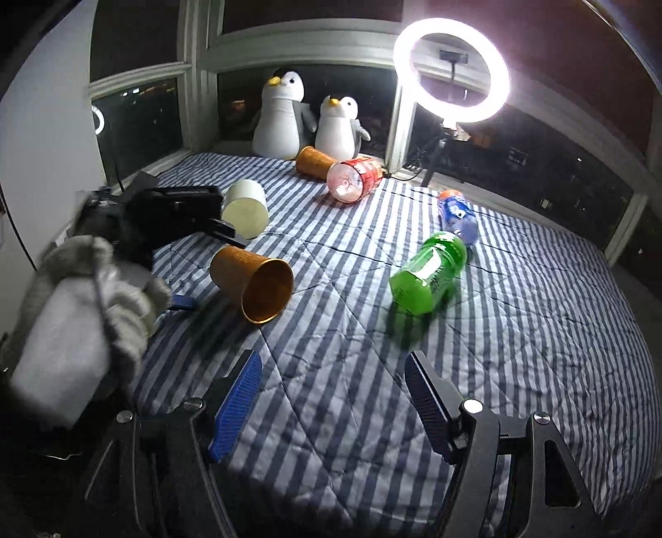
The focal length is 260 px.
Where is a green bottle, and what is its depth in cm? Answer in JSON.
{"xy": [421, 282], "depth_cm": 27.2}
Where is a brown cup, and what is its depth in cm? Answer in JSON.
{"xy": [313, 163], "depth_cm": 53.8}
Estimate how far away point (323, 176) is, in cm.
55.0
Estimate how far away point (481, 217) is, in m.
0.518
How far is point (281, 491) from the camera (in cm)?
16.3
